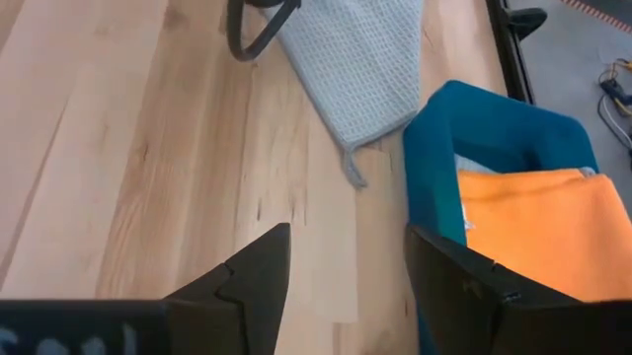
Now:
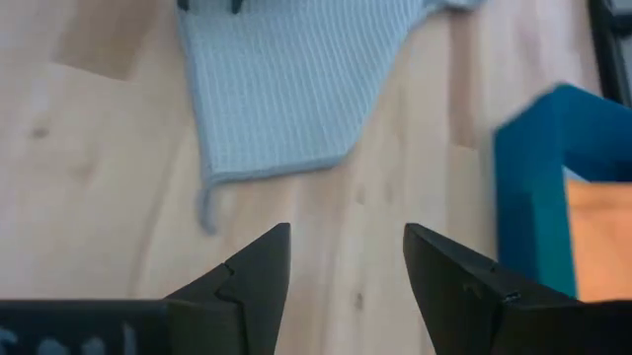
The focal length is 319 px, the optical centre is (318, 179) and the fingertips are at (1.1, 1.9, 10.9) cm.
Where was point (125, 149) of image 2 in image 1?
out of view
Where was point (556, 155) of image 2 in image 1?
[449, 148]
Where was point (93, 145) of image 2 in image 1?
out of view
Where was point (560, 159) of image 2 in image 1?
[452, 150]
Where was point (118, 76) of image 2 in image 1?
out of view
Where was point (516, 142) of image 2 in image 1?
[419, 139]
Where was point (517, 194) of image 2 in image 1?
[422, 189]
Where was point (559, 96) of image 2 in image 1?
[447, 92]
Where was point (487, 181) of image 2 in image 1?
[397, 180]
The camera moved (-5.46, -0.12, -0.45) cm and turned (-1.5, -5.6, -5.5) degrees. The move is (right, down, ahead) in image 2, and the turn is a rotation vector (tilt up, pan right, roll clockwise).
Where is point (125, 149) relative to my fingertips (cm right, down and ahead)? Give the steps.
Same point in image 1: out of view, so can't triangulate
Depth by eye ≈ 20.5 cm
Right of the camera ≈ -12.6 cm
Down from the camera ≈ -1.9 cm
From the fingertips = (right, down, depth) − fingertips = (-12.6, -1.9, 20.5) − (1.1, 1.9, 10.9) = (-13.7, -3.8, 9.6) cm
Between the fingers? no
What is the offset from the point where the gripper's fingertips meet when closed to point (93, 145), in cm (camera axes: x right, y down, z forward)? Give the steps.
Same point in image 1: out of view, so can't triangulate
Depth by eye ≈ 19.9 cm
Right of the camera ≈ -14.3 cm
Down from the camera ≈ -2.1 cm
From the fingertips = (right, down, depth) − fingertips = (-14.3, -2.1, 19.9) − (1.1, 1.9, 10.9) = (-15.4, -4.0, 9.0) cm
Between the fingers? no
